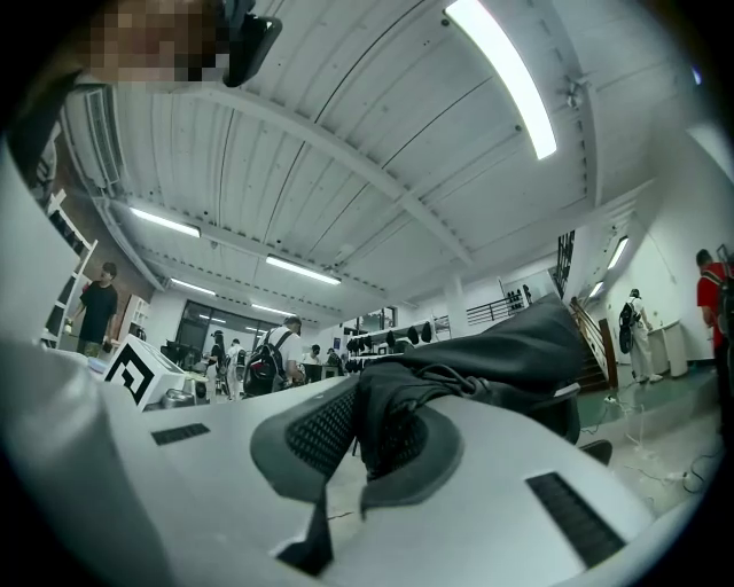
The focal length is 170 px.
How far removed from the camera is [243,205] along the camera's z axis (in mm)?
1817

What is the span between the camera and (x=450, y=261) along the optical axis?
110.90 inches

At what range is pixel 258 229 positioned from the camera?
223.4cm

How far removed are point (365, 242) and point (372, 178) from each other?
113.4 cm

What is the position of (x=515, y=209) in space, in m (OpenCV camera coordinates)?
(1.909, -1.044, 1.676)

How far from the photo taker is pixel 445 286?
2.784 m

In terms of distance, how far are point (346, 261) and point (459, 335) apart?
215.6 cm

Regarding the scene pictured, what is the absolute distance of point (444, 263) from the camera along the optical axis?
2.873 m

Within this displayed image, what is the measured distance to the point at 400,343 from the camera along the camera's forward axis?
8.790 feet

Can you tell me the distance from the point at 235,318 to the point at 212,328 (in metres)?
0.752

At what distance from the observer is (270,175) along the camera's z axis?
1504 mm

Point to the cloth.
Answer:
[505,355]

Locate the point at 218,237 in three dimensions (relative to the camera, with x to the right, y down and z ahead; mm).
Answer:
(-2187, -792, 2062)

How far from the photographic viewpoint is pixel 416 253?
269.2 cm

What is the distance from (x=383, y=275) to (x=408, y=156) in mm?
2220

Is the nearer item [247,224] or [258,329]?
[247,224]

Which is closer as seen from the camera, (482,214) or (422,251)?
(482,214)

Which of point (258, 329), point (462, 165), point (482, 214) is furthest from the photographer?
point (258, 329)
